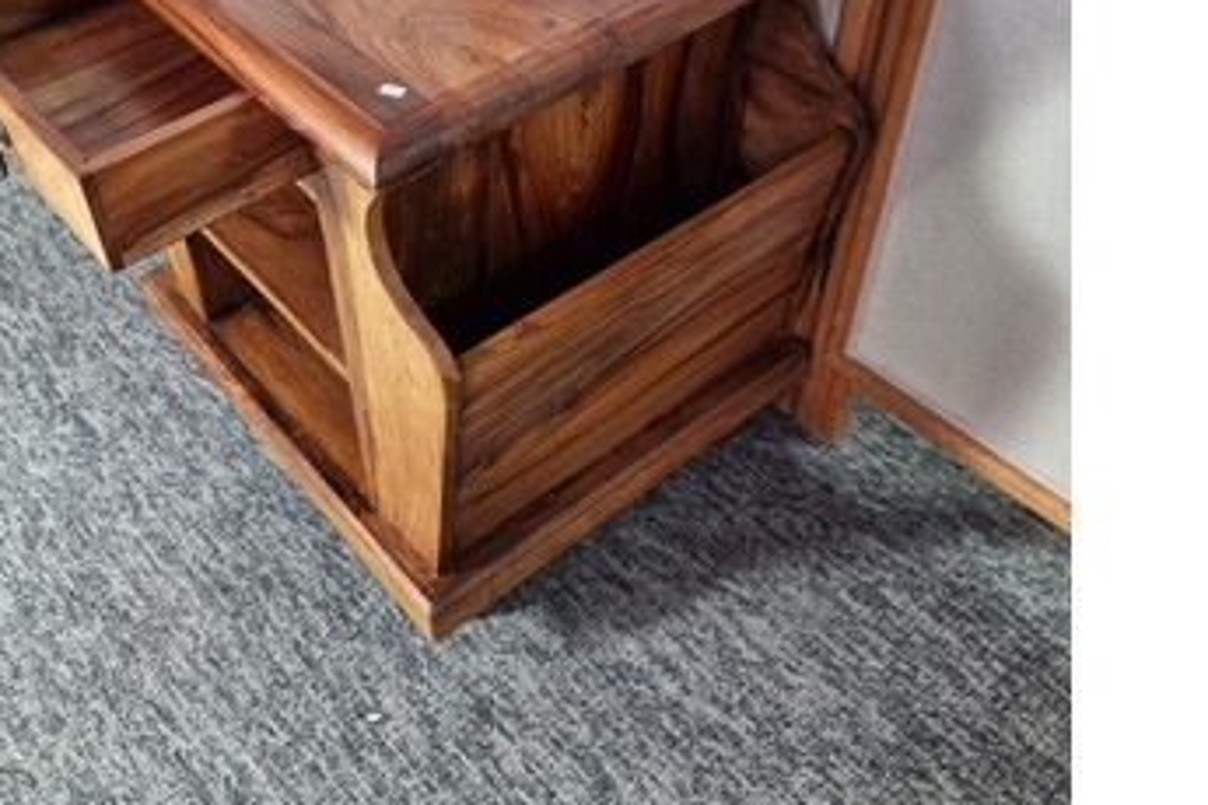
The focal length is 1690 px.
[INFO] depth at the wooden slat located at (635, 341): 1.4 meters
